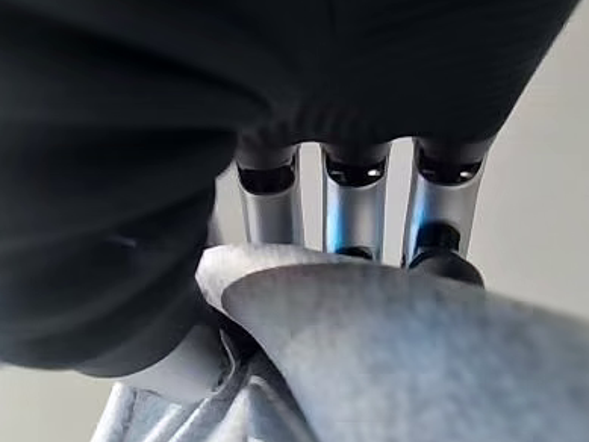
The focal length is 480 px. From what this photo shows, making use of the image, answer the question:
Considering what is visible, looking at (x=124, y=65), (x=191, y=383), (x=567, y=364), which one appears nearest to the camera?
(x=124, y=65)

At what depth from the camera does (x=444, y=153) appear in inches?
4.69

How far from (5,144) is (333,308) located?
65 mm

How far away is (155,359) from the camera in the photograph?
0.093 meters

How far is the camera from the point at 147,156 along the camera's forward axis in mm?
63

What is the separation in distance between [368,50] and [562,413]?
6.2 centimetres

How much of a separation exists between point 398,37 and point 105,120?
0.136ft

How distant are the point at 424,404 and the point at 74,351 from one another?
6.0 centimetres

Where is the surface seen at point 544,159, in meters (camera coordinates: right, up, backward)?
(0.224, 0.054, -0.428)

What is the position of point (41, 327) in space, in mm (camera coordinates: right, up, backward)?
(-38, -16, -73)

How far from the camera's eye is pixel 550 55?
0.415 metres

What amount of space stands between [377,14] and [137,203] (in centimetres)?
4.1

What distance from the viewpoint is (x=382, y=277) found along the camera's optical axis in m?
0.101

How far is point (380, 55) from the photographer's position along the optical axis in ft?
0.243

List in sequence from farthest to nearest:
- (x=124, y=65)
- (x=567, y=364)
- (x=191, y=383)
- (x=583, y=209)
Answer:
(x=583, y=209)
(x=191, y=383)
(x=567, y=364)
(x=124, y=65)

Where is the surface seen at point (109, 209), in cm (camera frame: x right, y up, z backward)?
(-2.4, 0.1, -6.4)

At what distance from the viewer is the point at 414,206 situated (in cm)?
14.4

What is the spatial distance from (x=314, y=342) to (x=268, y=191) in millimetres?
59

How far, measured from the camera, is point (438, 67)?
0.078m

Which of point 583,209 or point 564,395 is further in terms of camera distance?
point 583,209

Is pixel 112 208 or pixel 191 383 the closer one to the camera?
pixel 112 208

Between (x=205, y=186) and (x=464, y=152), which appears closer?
(x=205, y=186)

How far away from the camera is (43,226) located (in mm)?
61
